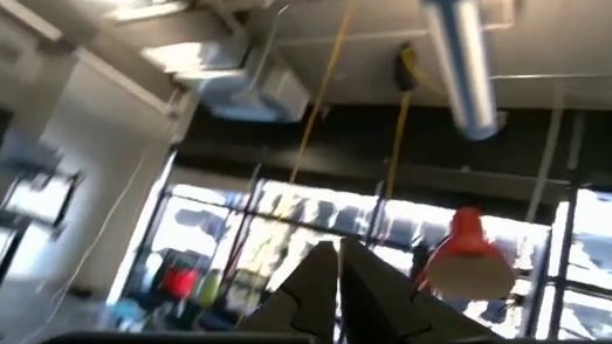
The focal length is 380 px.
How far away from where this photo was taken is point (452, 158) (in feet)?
8.77

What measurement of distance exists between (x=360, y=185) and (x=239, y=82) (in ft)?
4.07

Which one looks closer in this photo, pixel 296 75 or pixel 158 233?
pixel 296 75

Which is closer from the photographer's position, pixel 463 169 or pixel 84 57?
pixel 463 169

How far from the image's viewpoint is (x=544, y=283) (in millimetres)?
2227

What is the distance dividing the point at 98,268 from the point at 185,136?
1425 millimetres

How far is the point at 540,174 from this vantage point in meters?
2.42

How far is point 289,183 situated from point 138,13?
1.63 m

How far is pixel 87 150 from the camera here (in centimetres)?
304.7

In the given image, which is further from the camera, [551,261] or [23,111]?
[23,111]

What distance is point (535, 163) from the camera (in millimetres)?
2457

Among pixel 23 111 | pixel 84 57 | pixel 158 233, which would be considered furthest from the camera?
pixel 158 233

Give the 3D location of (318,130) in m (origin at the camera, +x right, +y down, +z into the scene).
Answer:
(0.101, -0.342, 3.180)

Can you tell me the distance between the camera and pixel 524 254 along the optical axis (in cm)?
232.1

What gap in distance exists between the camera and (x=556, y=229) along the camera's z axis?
229.4 centimetres

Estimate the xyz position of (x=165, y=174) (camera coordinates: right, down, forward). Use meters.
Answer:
(-1.323, 0.029, 3.510)

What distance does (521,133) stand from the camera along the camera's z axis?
254.6cm

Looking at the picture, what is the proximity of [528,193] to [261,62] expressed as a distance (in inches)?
78.93

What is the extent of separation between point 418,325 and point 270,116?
3268mm

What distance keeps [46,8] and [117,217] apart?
1.69m

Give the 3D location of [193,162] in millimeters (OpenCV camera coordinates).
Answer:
(-1056, -91, 3516)

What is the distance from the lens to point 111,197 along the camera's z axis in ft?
10.62

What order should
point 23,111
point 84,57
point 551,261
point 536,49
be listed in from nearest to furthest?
1. point 536,49
2. point 551,261
3. point 23,111
4. point 84,57
